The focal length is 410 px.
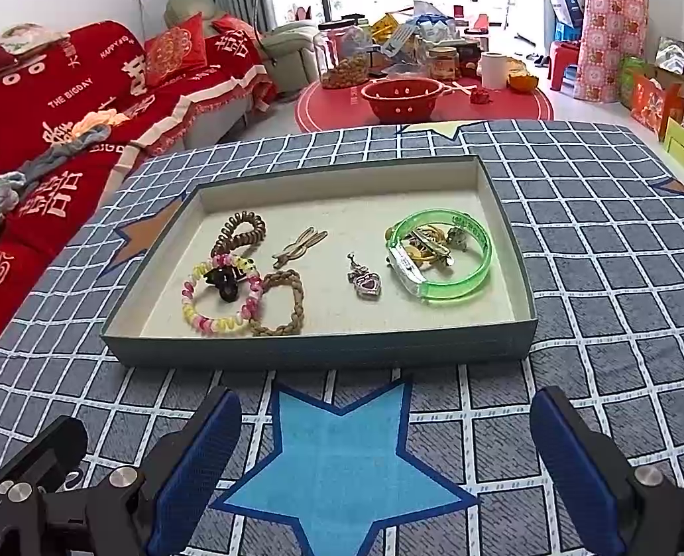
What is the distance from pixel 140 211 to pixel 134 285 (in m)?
0.218

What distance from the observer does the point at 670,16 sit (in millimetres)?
1494

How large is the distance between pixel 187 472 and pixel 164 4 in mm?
3612

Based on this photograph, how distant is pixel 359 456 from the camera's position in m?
0.202

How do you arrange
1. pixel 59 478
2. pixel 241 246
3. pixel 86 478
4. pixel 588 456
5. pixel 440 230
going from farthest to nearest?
pixel 241 246 > pixel 440 230 > pixel 86 478 > pixel 59 478 > pixel 588 456

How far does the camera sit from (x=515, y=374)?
22.0cm

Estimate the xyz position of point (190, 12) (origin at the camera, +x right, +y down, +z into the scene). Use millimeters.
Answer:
(-1039, -1724, 2133)

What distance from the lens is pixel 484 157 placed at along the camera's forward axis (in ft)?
1.401

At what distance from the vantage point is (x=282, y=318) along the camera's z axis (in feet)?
0.929

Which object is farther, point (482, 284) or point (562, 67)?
point (562, 67)

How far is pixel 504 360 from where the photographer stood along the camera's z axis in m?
0.228

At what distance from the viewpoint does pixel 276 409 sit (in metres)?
0.233

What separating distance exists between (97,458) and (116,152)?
119.1 centimetres

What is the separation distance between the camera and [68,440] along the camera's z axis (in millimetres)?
120

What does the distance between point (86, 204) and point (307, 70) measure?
6.135 feet

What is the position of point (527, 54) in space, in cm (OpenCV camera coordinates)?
(168.0, -211.1, 310.8)

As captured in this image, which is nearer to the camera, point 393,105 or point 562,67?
point 393,105
